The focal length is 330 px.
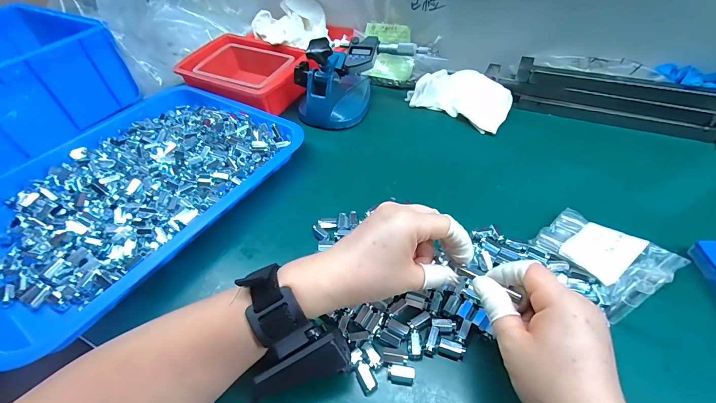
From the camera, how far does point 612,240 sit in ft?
1.069

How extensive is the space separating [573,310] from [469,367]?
112mm

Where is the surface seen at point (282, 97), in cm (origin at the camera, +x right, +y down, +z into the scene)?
(-12.1, -16.6, 52.5)

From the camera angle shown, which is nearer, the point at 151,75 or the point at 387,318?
the point at 387,318

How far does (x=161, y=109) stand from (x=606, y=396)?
64.0 centimetres

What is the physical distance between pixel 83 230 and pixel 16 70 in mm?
263

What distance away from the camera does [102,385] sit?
221 millimetres

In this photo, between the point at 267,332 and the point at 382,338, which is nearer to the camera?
the point at 267,332

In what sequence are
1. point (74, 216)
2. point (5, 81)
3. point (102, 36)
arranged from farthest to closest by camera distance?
point (102, 36) → point (5, 81) → point (74, 216)

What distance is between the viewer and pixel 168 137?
45.2 cm

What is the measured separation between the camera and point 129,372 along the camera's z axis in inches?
8.87

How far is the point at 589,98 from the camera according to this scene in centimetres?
48.7

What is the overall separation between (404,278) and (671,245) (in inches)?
11.94

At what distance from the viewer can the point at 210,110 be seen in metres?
0.510

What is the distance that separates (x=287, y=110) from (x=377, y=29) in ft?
0.699

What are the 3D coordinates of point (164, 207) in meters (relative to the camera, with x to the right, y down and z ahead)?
(-0.229, 0.007, 0.389)

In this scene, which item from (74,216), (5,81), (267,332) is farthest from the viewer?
(5,81)

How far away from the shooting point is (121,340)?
24.1 cm

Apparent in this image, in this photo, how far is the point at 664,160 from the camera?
42.7 centimetres

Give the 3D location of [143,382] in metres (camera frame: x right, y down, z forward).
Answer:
(-0.146, 0.124, 0.225)

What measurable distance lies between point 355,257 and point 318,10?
551mm

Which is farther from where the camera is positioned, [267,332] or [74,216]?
[74,216]

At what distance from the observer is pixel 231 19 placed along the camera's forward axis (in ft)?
2.221
